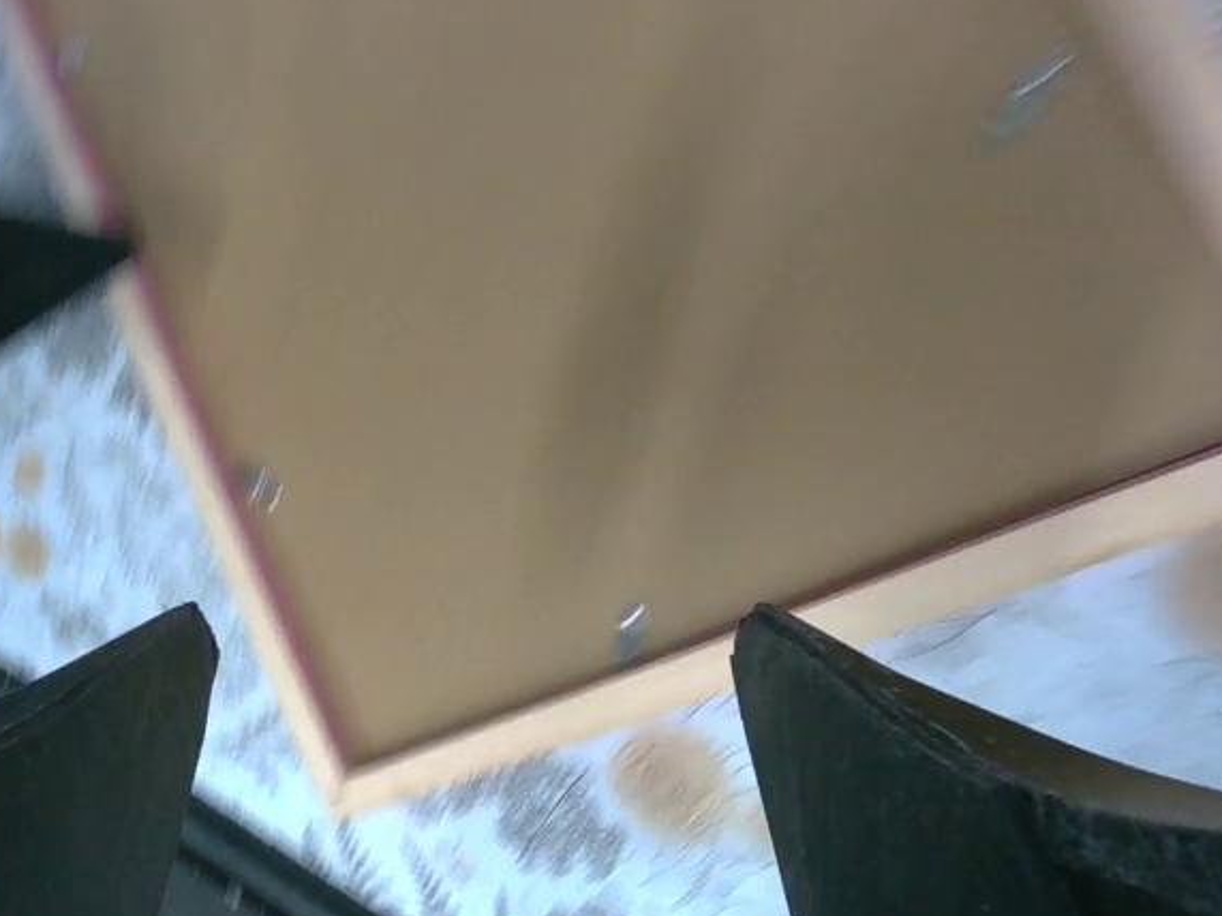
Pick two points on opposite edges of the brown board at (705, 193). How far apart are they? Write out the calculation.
Physical span ≈ 30.7 cm
Opposite edges: (194, 386), (1093, 47)
Span in the image = √((1093 − 194)² + (386 − 47)²) = 961 px
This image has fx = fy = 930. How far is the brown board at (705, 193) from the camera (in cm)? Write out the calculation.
Distance from the camera = focal length × physical span ÷ span in the image = 930 × 30.7 ÷ 961 = 29.7 cm
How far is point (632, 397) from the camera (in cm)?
29.1
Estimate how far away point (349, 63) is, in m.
0.322
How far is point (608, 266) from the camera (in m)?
0.289
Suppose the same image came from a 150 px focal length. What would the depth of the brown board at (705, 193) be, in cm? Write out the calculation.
Distance from the camera = focal length × physical span ÷ span in the image = 150 × 30.7 ÷ 961 = 4.8 cm
